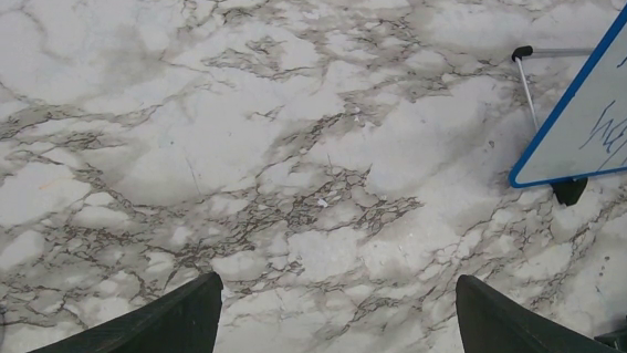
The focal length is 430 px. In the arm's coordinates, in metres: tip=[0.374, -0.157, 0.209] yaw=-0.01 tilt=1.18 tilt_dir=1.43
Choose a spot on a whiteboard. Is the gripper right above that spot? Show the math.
Whiteboard: at (620, 118)
Going straight down, the gripper lands at: (271, 325)
Error right in the image ~ 0.270 m
Error up in the image ~ 0.169 m
Image right, in the arm's axes = (cos(yaw), sin(yaw)) = (cos(-0.01), sin(-0.01)) = (1.000, -0.010)
Image up, in the arm's axes = (-sin(yaw), cos(yaw)) = (0.010, 1.000)
Move = error right * image right + error up * image up = 0.270 * (1.000, -0.010) + 0.169 * (0.010, 1.000) = (0.272, 0.166) m
Target = tip + move = (0.374, -0.157) + (0.272, 0.166) = (0.646, 0.009) m
Distance to move = sqrt(0.272**2 + 0.166**2) = 0.319 m
Lined up (within 0.02 m)? 0.319 >= 0.02, so no
